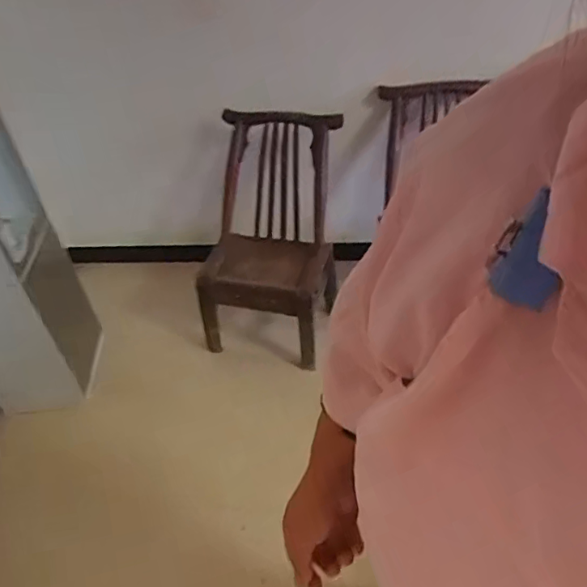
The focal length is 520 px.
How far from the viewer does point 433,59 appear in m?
1.469

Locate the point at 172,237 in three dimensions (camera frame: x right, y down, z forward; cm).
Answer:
(-57.3, -26.3, 246.0)

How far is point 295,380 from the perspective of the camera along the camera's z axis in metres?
1.734

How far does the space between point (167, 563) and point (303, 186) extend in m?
1.177

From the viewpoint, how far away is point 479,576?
0.232 m

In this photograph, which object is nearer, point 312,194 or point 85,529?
point 85,529

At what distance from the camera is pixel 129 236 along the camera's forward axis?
2.396 m

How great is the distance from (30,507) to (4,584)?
166 mm

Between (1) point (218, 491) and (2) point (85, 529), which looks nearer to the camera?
(2) point (85, 529)

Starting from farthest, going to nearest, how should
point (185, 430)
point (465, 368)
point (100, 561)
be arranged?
1. point (185, 430)
2. point (100, 561)
3. point (465, 368)

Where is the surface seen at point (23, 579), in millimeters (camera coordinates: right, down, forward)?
(-625, 660, 1175)

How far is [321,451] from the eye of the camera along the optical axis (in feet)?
1.637

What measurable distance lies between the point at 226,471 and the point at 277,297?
1.798 ft

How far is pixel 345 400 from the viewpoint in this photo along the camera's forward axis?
0.479 m

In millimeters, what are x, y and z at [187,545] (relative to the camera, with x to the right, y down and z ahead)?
(-278, 659, 1343)

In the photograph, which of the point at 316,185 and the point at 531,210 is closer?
the point at 531,210

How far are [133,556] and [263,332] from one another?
87.3 cm

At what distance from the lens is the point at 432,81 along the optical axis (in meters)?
1.539

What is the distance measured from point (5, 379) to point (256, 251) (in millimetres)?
937

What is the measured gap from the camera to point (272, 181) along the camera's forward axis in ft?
5.508

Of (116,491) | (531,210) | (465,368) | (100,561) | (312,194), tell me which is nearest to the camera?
(531,210)

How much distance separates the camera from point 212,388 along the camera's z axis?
5.700 feet

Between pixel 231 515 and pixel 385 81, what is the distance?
1297mm
